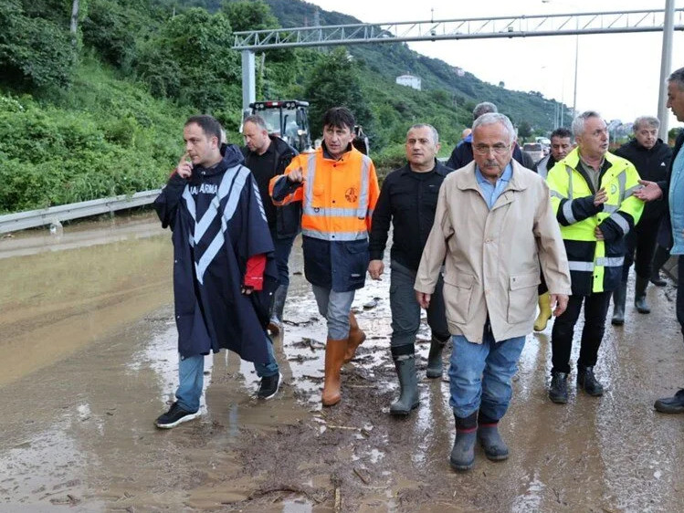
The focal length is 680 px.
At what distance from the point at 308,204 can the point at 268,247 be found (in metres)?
0.59

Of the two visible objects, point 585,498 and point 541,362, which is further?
point 541,362

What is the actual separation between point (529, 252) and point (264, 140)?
3.44 meters

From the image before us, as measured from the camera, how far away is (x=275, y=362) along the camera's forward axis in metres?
5.07

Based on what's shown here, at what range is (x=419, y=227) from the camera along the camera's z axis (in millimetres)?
4604

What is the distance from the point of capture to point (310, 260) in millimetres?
5049

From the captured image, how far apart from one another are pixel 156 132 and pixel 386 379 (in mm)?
21061

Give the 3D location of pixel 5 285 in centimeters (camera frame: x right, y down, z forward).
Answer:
(-427, 37, 894)

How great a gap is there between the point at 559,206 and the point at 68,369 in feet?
13.5

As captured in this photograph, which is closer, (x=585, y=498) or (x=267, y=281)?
(x=585, y=498)

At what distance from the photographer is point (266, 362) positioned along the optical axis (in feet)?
15.8

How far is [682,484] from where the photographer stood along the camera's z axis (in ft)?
11.8

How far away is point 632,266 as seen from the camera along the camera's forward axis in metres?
10.6

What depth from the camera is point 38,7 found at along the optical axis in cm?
2581

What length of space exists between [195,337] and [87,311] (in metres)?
3.64

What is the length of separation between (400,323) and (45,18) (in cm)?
2599

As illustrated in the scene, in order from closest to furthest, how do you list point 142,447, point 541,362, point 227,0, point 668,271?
point 142,447, point 541,362, point 668,271, point 227,0

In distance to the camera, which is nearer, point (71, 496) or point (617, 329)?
point (71, 496)

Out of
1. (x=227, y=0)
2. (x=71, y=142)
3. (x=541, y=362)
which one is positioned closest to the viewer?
(x=541, y=362)

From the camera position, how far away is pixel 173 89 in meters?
33.2

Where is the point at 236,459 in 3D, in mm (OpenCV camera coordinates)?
(-620, 1193, 4056)

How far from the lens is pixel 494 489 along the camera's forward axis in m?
3.64

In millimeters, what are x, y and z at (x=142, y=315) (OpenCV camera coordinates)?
(-2163, 639, 7544)
